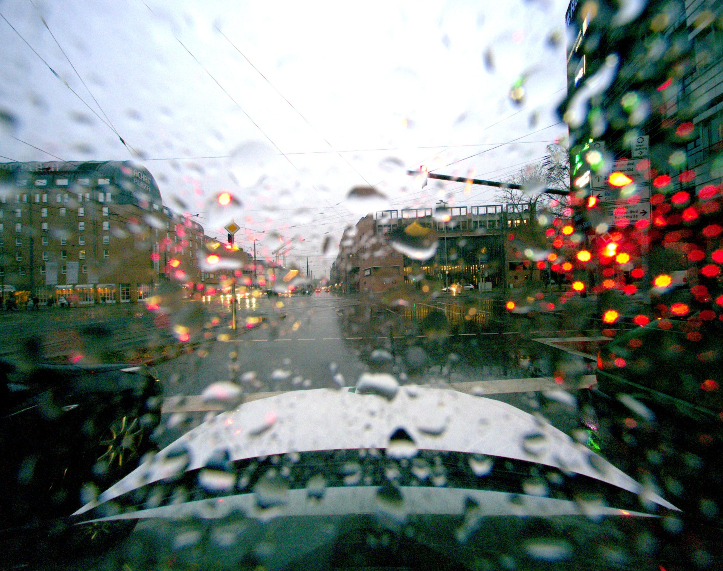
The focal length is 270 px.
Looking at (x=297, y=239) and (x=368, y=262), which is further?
(x=368, y=262)

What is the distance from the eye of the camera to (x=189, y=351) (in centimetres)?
644

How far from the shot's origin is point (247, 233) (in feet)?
35.4

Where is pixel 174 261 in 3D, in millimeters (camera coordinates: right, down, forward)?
(-47780, -5622, 67210)

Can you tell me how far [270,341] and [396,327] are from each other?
443 centimetres

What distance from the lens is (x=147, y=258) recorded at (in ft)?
188

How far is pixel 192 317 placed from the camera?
58.4ft

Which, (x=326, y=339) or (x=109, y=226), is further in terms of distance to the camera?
(x=109, y=226)

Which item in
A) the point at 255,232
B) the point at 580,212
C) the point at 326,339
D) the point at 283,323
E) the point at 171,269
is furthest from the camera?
the point at 171,269

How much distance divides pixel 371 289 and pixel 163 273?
159 feet

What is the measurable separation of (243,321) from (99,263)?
60.4 m

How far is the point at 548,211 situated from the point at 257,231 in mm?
13620

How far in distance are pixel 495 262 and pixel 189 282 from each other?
263 feet

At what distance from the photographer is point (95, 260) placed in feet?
171

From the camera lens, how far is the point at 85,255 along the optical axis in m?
52.2

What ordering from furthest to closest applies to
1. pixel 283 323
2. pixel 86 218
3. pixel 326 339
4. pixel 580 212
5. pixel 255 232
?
1. pixel 86 218
2. pixel 580 212
3. pixel 283 323
4. pixel 255 232
5. pixel 326 339

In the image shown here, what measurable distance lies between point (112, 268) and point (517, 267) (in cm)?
9609

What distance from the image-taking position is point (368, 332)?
865 cm

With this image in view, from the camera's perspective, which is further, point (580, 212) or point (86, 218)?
point (86, 218)

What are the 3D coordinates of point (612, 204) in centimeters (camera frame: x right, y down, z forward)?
(1087, -345, 1194)

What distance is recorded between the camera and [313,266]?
57605 mm

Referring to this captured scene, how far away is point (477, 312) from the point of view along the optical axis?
14.8m

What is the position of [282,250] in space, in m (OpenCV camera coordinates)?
(-3.56, -1.40, 11.38)
